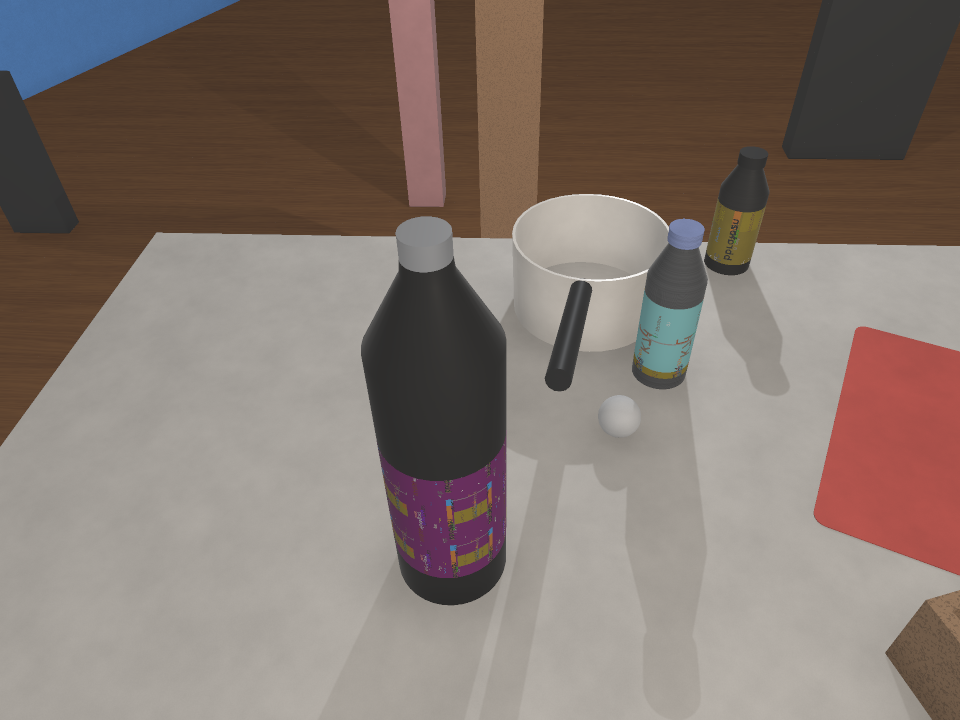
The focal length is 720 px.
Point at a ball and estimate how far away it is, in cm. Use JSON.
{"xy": [619, 416], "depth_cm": 65.5}
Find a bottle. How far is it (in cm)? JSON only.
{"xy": [738, 214], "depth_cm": 81.2}
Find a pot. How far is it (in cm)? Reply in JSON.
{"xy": [586, 252], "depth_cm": 87.8}
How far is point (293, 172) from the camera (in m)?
2.683
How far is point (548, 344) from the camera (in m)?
0.782
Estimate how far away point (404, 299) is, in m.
0.392
